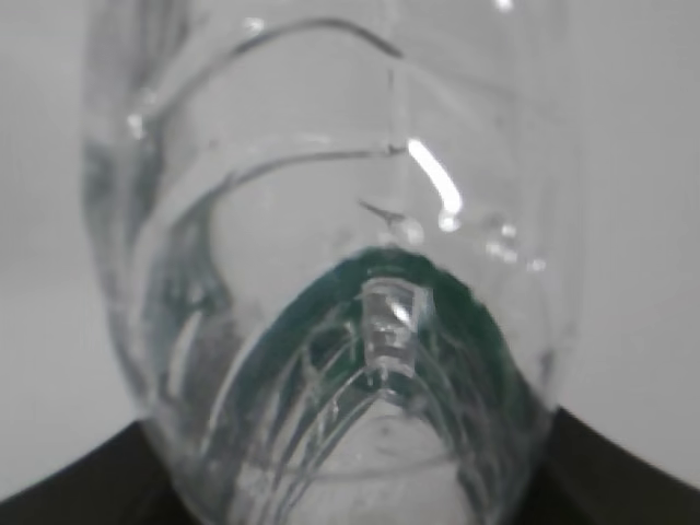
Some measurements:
- How far is the surface at [599, 284] from where the picture was taken (m)? Reply in plain English.
- The distance from the camera to the surface at [599, 284] comes out to 0.327 m.
- Estimate the camera's range to the surface at [94, 404]. In m, please. Reply in plain English.
- The surface at [94, 404] is at a depth of 0.342 m.
- Checking: how far is the surface at [609, 311] from my camera right now (m)? Reply in plain English.
- The surface at [609, 311] has a depth from the camera of 0.324 m.
- What's the range from the camera to the surface at [23, 434] (m)? Reply in plain English.
- The surface at [23, 434] is at a depth of 0.333 m.
